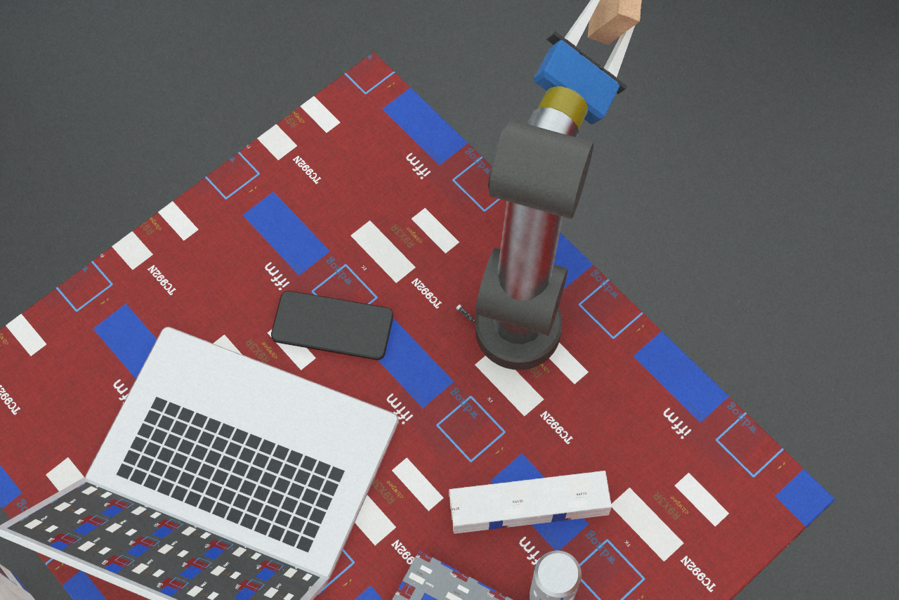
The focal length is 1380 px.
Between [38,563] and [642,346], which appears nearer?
[642,346]

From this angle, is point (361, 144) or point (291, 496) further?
point (361, 144)

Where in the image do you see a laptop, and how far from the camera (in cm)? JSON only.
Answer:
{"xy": [216, 481], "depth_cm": 172.1}

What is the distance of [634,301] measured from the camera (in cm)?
268.2

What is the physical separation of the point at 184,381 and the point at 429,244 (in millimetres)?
371

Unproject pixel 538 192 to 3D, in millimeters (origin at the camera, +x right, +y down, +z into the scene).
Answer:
(94, -114, 1461)

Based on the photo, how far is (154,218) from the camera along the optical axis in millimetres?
1883

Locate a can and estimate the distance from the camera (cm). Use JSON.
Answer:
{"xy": [555, 577], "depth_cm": 154.9}

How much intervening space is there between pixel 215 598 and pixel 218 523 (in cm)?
18.2

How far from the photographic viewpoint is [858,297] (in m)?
2.681

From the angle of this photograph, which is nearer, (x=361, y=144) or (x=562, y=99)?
(x=562, y=99)

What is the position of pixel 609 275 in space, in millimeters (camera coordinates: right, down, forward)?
(312, -49, 2705)

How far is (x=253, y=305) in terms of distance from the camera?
183.0 cm

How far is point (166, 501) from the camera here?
171.3 cm

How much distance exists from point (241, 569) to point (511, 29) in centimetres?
163.1

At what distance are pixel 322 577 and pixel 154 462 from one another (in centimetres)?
26.1

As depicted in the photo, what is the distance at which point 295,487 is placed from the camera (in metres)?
1.718

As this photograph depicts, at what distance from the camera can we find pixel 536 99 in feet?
9.402

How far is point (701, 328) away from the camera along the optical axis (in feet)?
8.722
